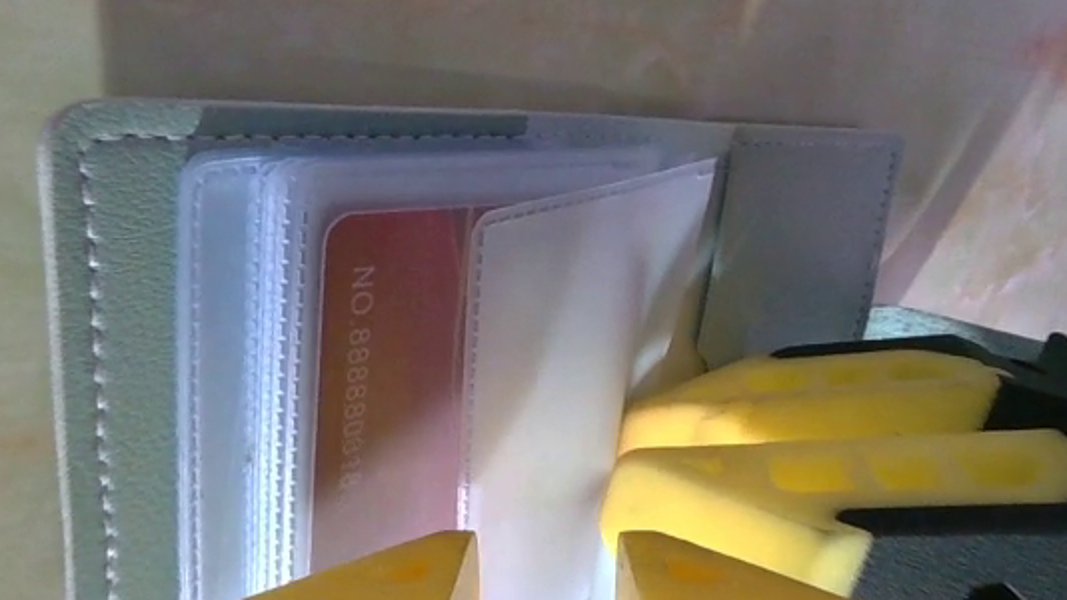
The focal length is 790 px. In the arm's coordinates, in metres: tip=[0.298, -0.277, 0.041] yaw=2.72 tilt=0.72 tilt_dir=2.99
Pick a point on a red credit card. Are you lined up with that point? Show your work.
Red credit card: at (398, 377)
Spot straight below the gripper: (475, 467)
Offset right in the picture ≈ -0.012 m
Offset up in the picture ≈ 0.018 m
Picture right, in the arm's axes = (cos(yaw), sin(yaw)) = (cos(2.72), sin(2.72)) = (-0.912, 0.409)
Picture up, in the arm's axes = (-sin(yaw), cos(yaw)) = (-0.409, -0.912)
Move = offset right × picture right + offset up × picture up = -0.012 × (-0.912, 0.409) + 0.018 × (-0.409, -0.912) = (0.004, -0.021) m
Target = tip + move = (0.298, -0.277) + (0.004, -0.021) = (0.302, -0.298) m
Distance to move = √(0.004² + (-0.021)²) = 0.021 m
Lined up (within 0.02 m)? 0.021 ≥ 0.02, so no
